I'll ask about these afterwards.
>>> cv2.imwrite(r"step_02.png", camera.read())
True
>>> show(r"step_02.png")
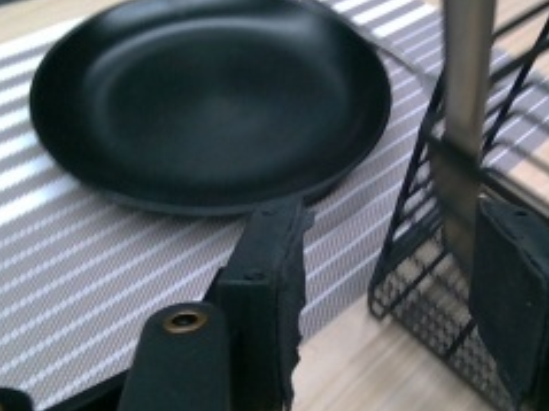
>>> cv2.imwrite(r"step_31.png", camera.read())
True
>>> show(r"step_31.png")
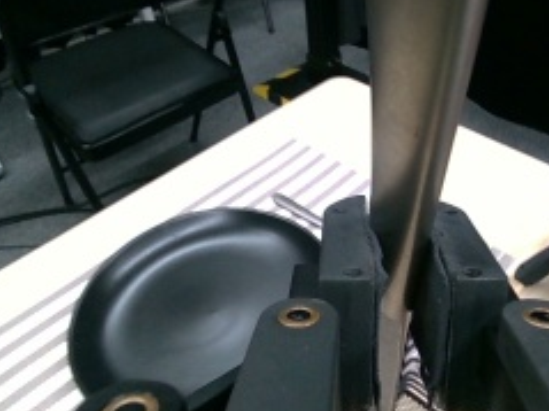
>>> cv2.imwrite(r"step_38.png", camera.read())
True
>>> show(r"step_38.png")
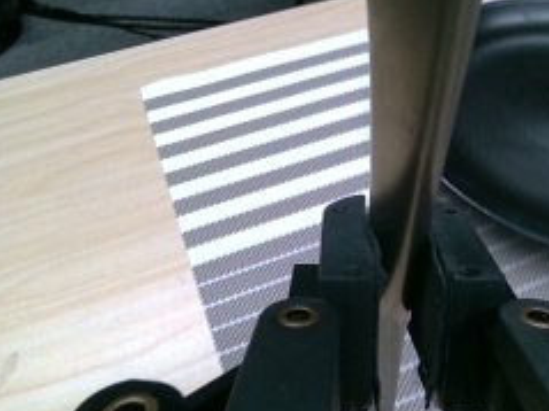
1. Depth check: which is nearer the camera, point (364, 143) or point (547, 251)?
Point (547, 251) is closest.
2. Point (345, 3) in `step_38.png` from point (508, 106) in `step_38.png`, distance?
Somewhere around 16.4 centimeters.
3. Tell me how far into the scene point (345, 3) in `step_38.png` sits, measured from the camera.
38.9 centimeters from the camera.
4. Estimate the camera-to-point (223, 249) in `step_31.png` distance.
Maybe 45.9 centimeters.
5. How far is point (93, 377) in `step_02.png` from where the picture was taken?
Roughly 23.0 centimeters from the viewpoint.
